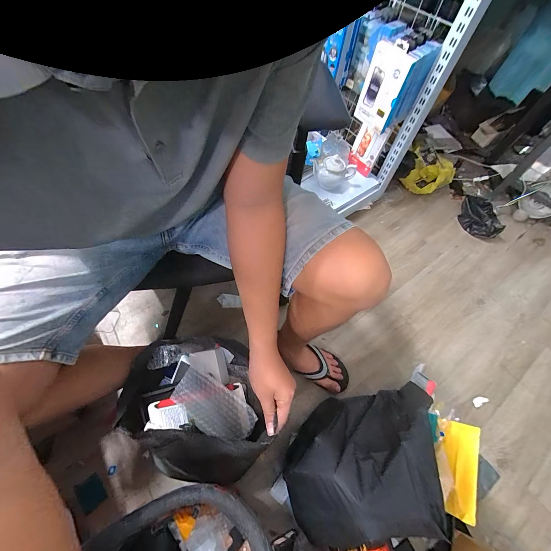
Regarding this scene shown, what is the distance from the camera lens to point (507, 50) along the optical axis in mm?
1481

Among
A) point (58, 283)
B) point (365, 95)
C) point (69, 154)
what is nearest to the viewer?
point (69, 154)

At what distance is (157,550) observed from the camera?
43.8 centimetres

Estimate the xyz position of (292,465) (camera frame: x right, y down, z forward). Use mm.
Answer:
(37, 407, 556)

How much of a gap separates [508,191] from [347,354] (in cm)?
119.2

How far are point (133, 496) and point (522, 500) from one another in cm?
102.9

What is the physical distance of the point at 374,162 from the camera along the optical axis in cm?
106.3

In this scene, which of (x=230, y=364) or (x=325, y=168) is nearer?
(x=230, y=364)

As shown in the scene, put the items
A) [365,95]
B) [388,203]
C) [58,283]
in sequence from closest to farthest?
[58,283] < [365,95] < [388,203]

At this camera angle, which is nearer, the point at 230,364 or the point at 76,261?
the point at 76,261

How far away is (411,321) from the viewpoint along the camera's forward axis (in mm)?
919

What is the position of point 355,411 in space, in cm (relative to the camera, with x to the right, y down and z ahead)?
(19.1, 32.6, 61.8)

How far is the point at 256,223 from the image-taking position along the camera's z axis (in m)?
0.391

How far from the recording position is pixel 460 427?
599 mm

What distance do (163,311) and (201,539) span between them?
1.995 feet

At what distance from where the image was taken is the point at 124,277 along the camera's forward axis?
461 millimetres

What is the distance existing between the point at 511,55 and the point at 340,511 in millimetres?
2281

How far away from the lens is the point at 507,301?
0.953m

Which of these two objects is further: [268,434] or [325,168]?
[325,168]

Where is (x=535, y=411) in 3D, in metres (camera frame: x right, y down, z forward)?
(0.803, 0.421, 0.801)

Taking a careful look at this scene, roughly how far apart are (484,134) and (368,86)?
101.8 cm

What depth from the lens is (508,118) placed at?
1.312 meters

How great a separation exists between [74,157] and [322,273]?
0.329 meters
